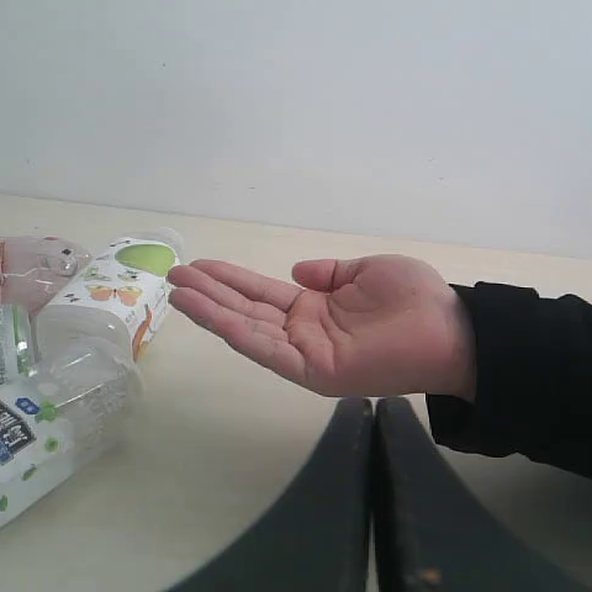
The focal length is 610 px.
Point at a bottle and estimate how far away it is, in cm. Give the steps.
Location: (45, 424)
Edges: (4, 386), (71, 475)
Size in pixels = sqrt((71 - 4)^2 + (475 - 386)^2) = 111 px
Physical size: about 6.2 cm
Depth = focal length * physical size / size in pixels = 610 * 6.2 / 111 = 34.1 cm
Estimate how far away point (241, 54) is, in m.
0.615
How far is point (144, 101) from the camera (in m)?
0.641
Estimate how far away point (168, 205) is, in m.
0.702
